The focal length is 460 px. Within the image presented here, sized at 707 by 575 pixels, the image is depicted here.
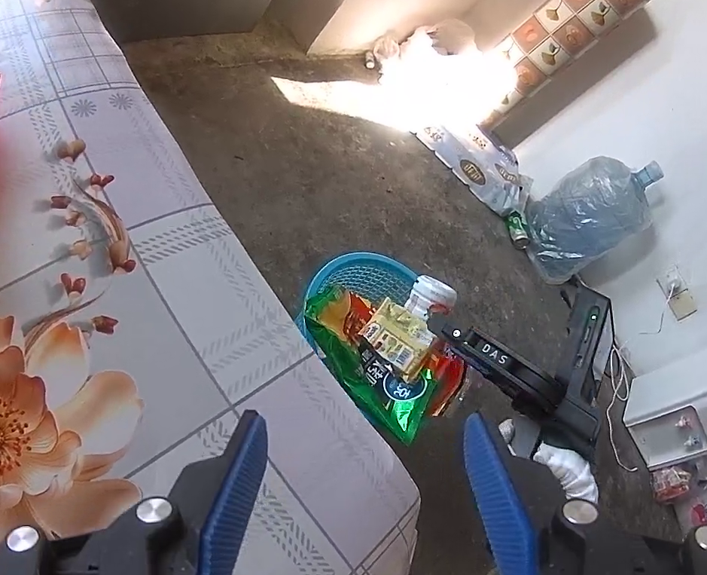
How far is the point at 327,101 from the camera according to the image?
1.157 m

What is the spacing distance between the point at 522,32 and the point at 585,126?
391 millimetres

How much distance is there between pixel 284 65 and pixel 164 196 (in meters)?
1.063

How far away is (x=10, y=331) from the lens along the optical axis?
0.509 ft

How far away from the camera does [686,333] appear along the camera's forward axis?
1315mm

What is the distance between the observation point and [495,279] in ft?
3.978

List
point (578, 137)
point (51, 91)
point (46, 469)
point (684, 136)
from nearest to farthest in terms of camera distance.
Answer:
1. point (46, 469)
2. point (51, 91)
3. point (684, 136)
4. point (578, 137)

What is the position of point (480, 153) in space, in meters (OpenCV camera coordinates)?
(0.374, -0.400, 1.301)

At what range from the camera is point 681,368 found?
1.282 m

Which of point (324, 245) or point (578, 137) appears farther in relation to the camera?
point (578, 137)

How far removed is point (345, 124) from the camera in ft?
3.772

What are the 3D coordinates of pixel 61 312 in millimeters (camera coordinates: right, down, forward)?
(-126, 9, 171)

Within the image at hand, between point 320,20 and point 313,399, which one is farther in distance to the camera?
point 320,20

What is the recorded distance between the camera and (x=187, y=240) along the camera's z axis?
220 mm

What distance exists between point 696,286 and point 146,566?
167.9 centimetres

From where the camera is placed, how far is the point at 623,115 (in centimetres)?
123.7

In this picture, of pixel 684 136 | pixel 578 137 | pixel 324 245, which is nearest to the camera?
pixel 324 245

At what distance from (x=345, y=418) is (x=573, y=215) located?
1254 mm

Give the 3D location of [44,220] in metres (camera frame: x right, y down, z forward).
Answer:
(-0.145, -0.033, 0.182)

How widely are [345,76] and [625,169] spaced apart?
0.867 metres

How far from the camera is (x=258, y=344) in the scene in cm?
21.8

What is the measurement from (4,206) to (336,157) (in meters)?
0.946

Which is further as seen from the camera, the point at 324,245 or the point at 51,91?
the point at 324,245
